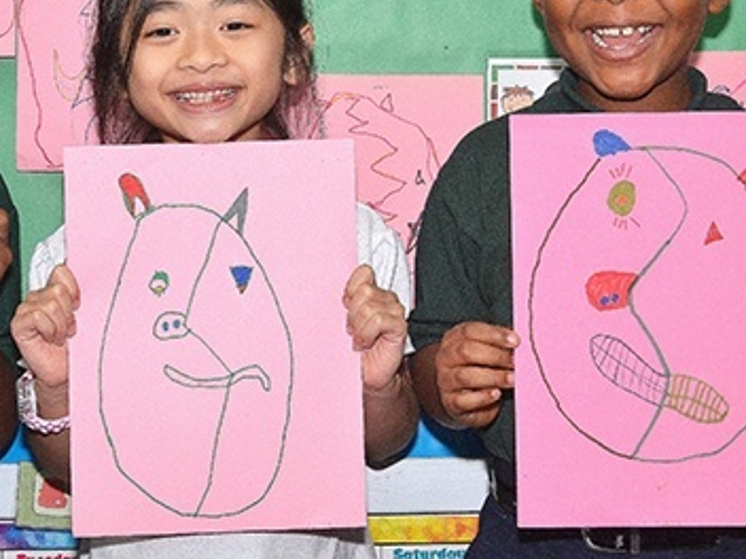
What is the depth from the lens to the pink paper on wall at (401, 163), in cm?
180.7
